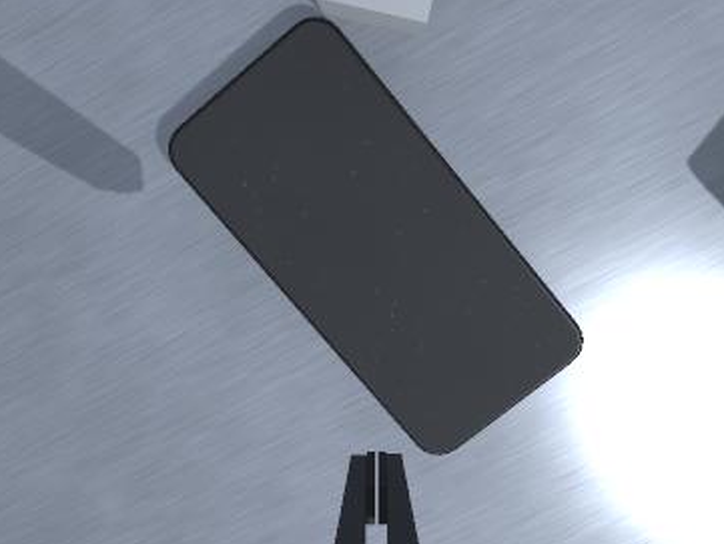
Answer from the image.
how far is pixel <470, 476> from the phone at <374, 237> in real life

103mm

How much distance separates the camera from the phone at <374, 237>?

237mm

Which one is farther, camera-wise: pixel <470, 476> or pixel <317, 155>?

pixel <470, 476>

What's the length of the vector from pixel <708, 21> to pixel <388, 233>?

132mm

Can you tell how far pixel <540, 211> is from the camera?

241mm

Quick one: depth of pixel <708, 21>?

224mm

